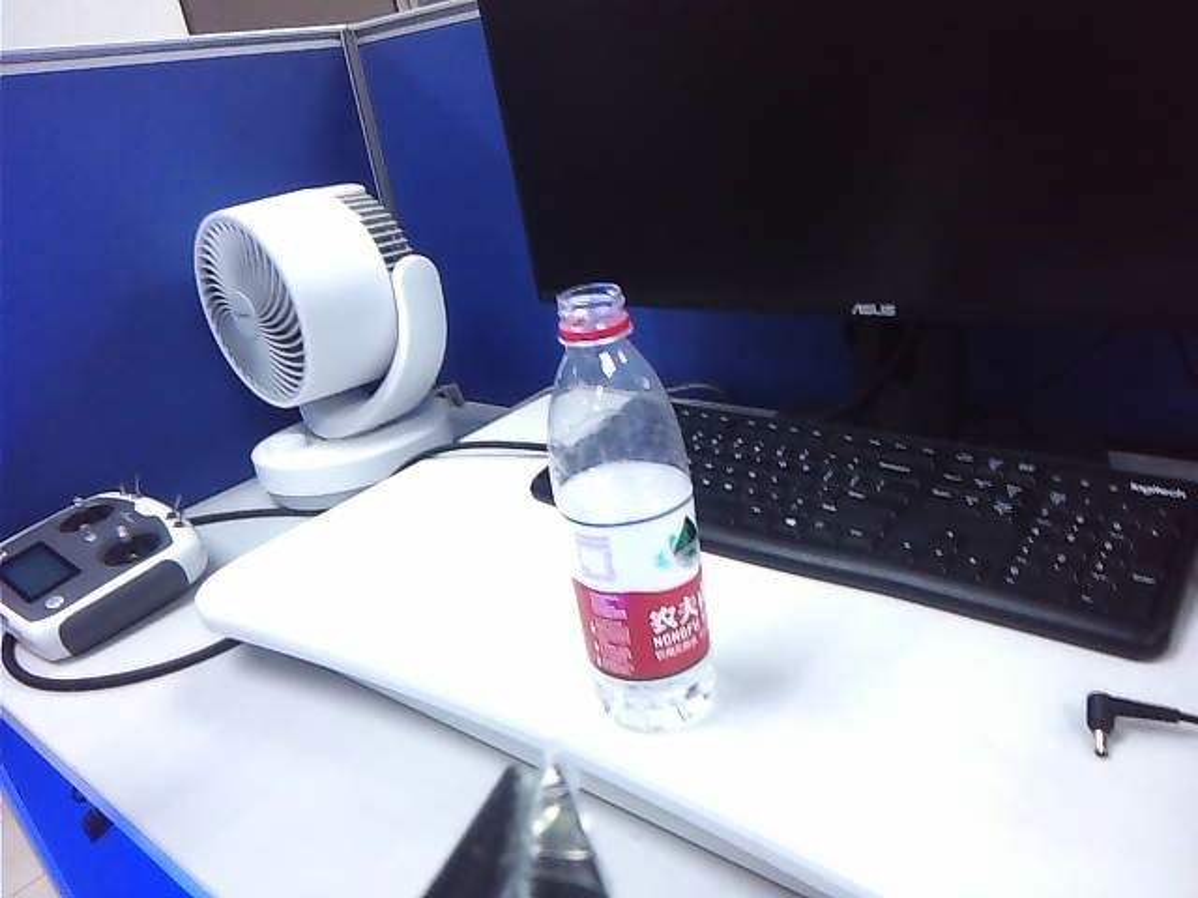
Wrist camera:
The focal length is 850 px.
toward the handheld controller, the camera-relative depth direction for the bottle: farther
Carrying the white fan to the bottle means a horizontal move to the right in the frame.
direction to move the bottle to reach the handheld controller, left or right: left
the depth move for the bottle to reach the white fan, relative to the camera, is farther
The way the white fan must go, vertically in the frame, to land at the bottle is down.
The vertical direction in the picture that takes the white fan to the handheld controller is down.
